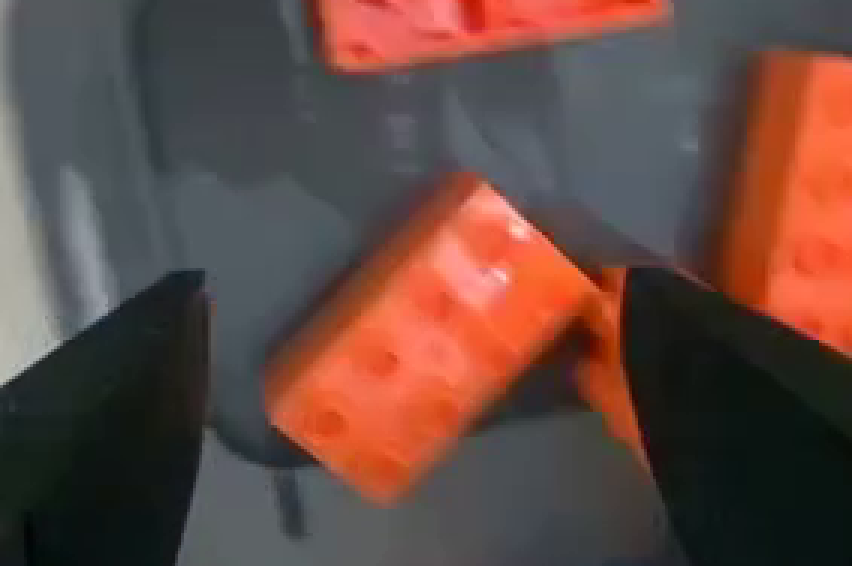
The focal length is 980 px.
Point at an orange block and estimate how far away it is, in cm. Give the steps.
Position in the image: (444, 317)
Opposite edges: (313, 455), (528, 227)
Apparent size = sqrt((528 - 313)^2 + (455 - 227)^2) = 313 px
Physical size ≈ 6.1 cm
Depth = focal length * physical size / apparent size = 980 * 6.1 / 313 = 19.1 cm
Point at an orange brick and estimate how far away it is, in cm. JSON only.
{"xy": [850, 118], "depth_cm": 19.2}
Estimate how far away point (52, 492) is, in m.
0.062
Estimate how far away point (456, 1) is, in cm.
17.7
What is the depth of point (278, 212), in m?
0.206
